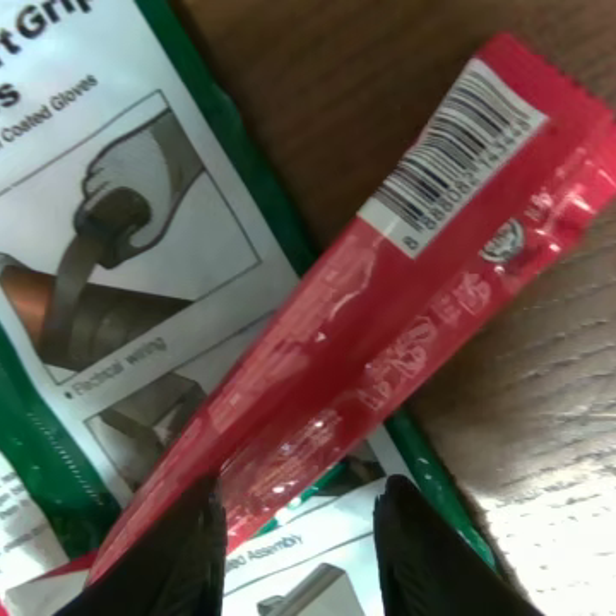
Input: Tell me if the gripper is on the right or left side of the red packet seen at column 521, row 161 as shown in the photo.
Output: left
Input: which direction does the white barcode label need to be dragged to reach the green packet seen at column 26, row 248, right or left?
Output: left
Input: To put the white barcode label at the green packet seen at column 26, row 248, which way in the frame must it move? Answer with up or down.
Output: down
